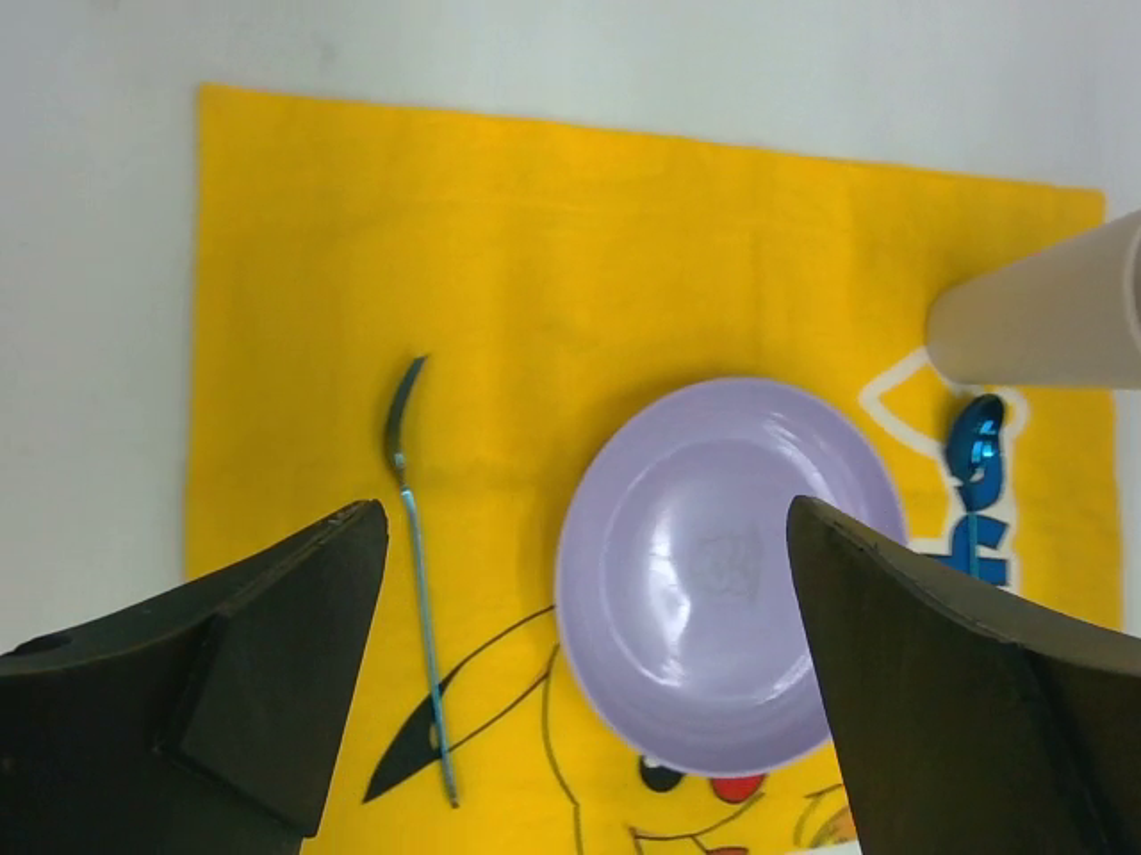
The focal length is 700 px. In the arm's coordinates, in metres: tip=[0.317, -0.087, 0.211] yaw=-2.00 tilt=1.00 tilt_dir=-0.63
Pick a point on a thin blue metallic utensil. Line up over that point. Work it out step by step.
Thin blue metallic utensil: pixel (394, 449)
Going straight down, the gripper lands at: (469, 507)
Error right in the image ≈ -0.036 m
Error up in the image ≈ 0.026 m
Image right, in the arm's axes = (cos(yaw), sin(yaw)) = (cos(-2.00), sin(-2.00)) = (-0.416, -0.909)
Image up, in the arm's axes = (-sin(yaw), cos(yaw)) = (0.909, -0.416)
Move = error right · image right + error up · image up = -0.036 · (-0.416, -0.909) + 0.026 · (0.909, -0.416) = (0.039, 0.022) m
Target = tip + move = (0.317, -0.087) + (0.039, 0.022) = (0.356, -0.065) m
Length of the move = √(0.039² + 0.022²) = 0.045 m
Lined up before moving (within 0.02 m)? 0.045 ≥ 0.02, so no
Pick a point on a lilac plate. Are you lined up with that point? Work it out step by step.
Lilac plate: pixel (680, 615)
Going straight down, the gripper lands at: (469, 507)
Error right in the image ≈ 0.109 m
Error up in the image ≈ -0.057 m
Image right, in the arm's axes = (cos(yaw), sin(yaw)) = (cos(-2.00), sin(-2.00)) = (-0.416, -0.909)
Image up, in the arm's axes = (-sin(yaw), cos(yaw)) = (0.909, -0.416)
Move = error right · image right + error up · image up = 0.109 · (-0.416, -0.909) + (-0.057) · (0.909, -0.416) = (-0.097, -0.075) m
Target = tip + move = (0.317, -0.087) + (-0.097, -0.075) = (0.220, -0.162) m
Length of the move = √((-0.097)² + (-0.075)²) = 0.123 m
Lined up (within 0.02 m)? 0.123 ≥ 0.02, so no
